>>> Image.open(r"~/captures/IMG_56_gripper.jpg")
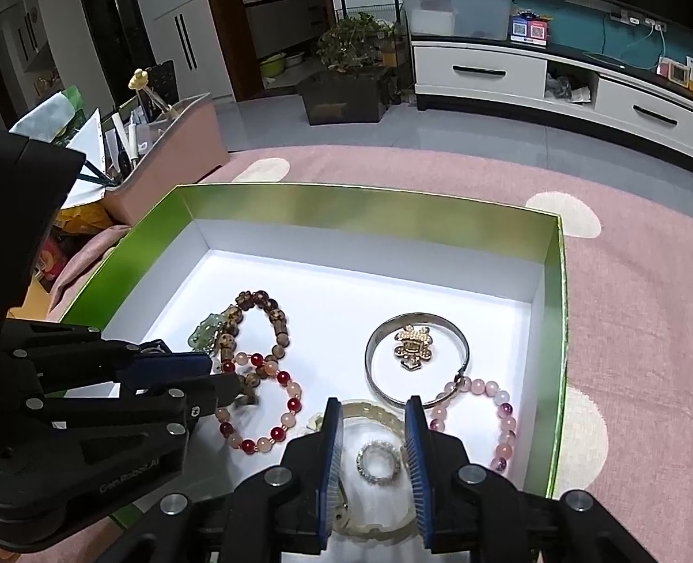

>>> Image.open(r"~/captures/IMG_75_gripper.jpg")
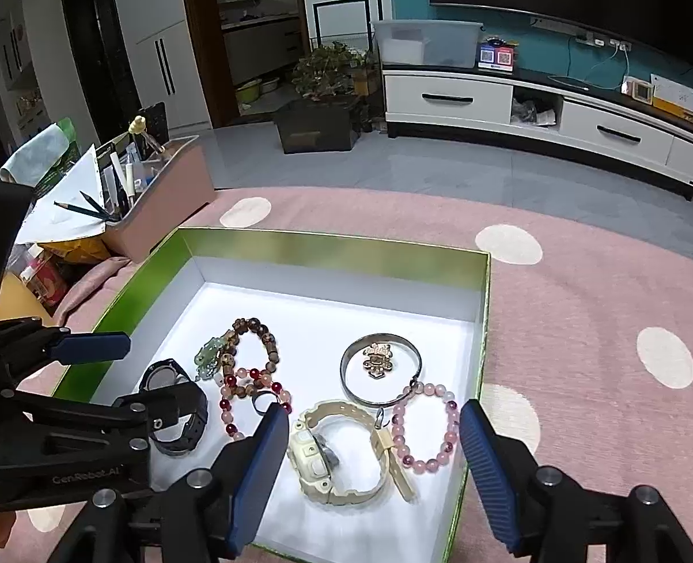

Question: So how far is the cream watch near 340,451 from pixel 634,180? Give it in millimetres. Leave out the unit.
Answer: 1949

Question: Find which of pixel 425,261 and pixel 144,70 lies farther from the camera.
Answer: pixel 144,70

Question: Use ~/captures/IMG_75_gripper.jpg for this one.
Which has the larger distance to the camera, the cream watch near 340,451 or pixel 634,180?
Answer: pixel 634,180

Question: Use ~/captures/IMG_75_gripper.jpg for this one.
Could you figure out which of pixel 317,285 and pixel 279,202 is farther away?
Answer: pixel 279,202

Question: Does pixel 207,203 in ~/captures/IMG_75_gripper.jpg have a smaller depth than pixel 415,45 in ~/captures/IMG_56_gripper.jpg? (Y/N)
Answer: Y.

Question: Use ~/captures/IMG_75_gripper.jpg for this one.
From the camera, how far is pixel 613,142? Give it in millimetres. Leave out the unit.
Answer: 1230

